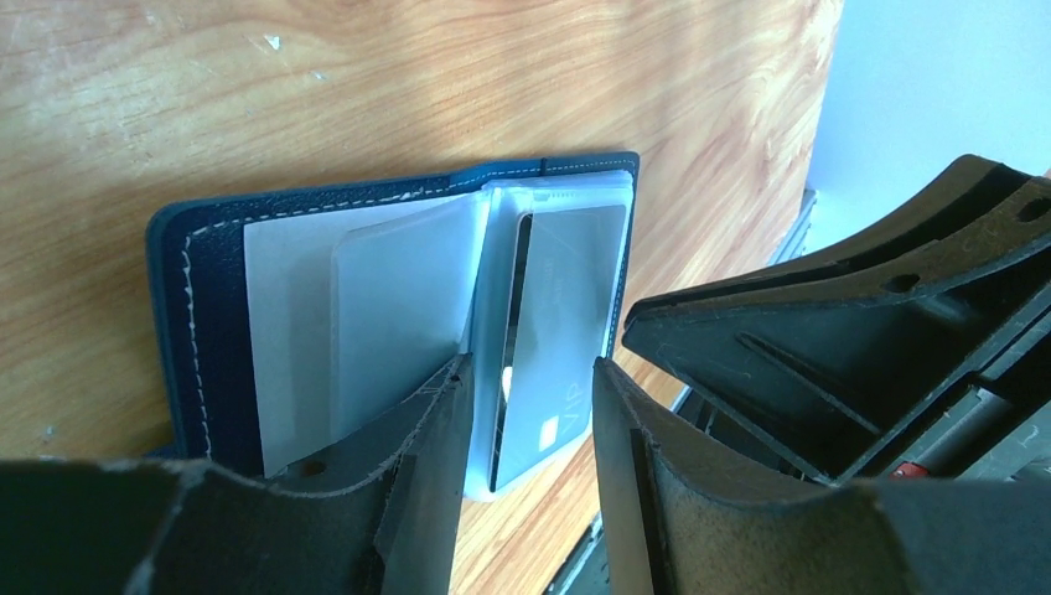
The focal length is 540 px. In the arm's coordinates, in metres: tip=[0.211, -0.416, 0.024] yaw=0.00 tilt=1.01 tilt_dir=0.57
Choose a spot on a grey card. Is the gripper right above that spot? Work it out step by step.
Grey card: at (564, 322)
Where the gripper would land: (519, 361)
Error right in the image ≈ 0.022 m
Error up in the image ≈ 0.004 m
Image right, in the arm's axes = (cos(yaw), sin(yaw)) = (cos(0.00), sin(0.00)) = (1.000, 0.000)
Image up, in the arm's axes = (-sin(yaw), cos(yaw)) = (0.000, 1.000)
Move = error right × image right + error up × image up = 0.022 × (1.000, 0.000) + 0.004 × (0.000, 1.000) = (0.022, 0.004) m
Goal = tip + move = (0.211, -0.416) + (0.022, 0.004) = (0.233, -0.412) m
Length of the move = √(0.022² + 0.004²) = 0.022 m
Lined up (within 0.02 m)? 0.022 ≥ 0.02, so no
